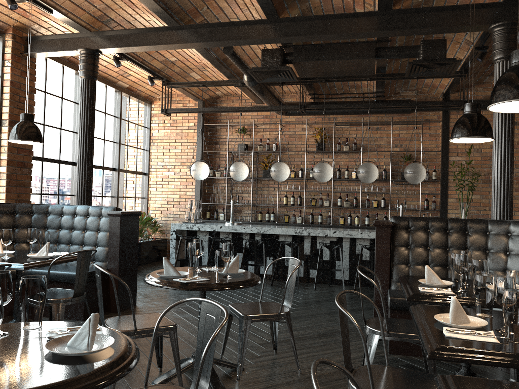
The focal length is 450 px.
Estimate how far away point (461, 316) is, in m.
2.043
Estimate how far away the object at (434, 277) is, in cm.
318.2
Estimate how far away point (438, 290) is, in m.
2.925
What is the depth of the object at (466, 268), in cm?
319.5
